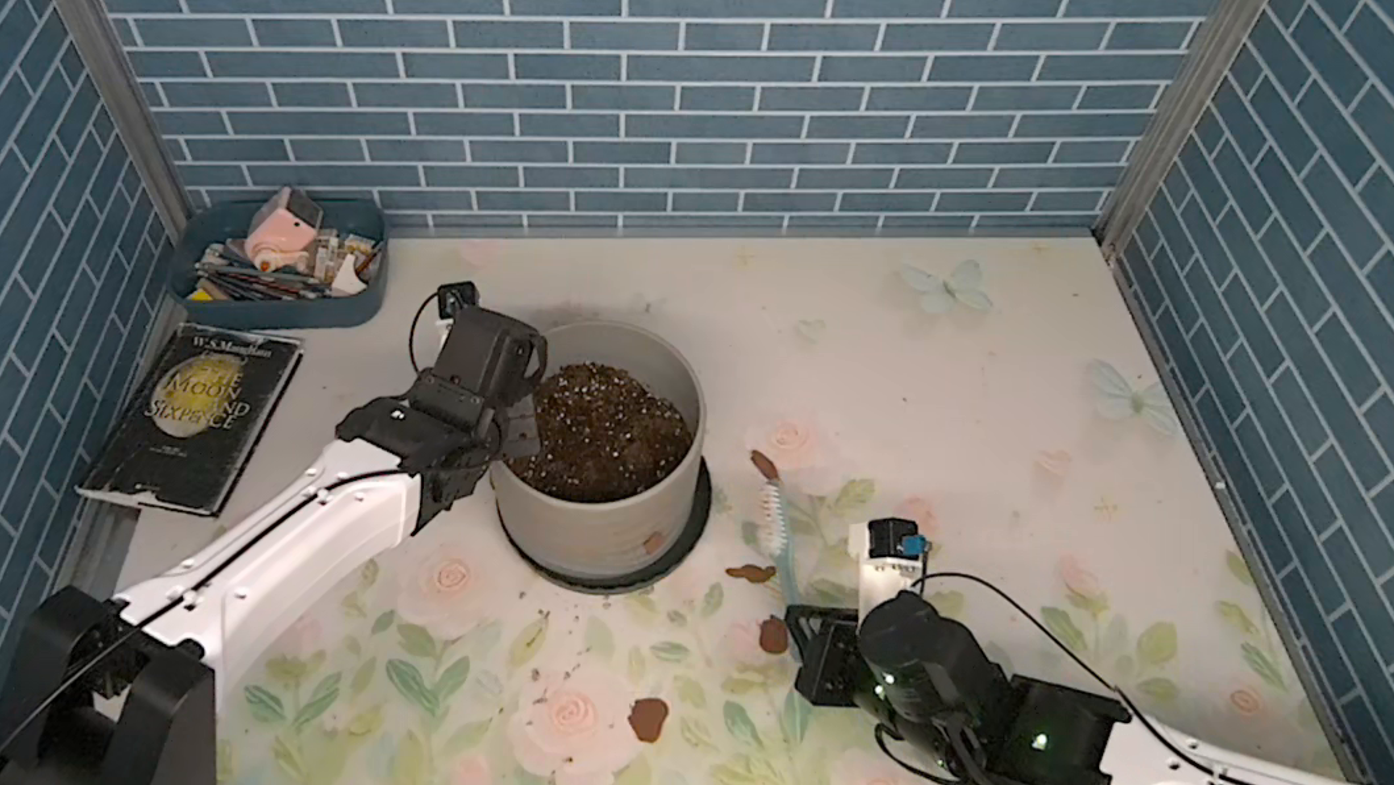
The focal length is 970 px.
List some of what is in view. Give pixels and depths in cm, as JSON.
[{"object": "teal tray with clutter", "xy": [282, 260], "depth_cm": 112.9}, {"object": "black book gold cover", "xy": [178, 444], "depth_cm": 101.2}]
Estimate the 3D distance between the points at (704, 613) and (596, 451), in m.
0.185
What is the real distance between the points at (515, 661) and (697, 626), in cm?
17.2
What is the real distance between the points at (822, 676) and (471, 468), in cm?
30.8
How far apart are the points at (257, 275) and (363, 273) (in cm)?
12.2
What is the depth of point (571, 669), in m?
0.881
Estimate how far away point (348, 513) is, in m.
0.552
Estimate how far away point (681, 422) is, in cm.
93.8
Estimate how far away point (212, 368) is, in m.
1.077
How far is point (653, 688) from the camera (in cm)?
87.3
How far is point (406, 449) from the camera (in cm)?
60.4
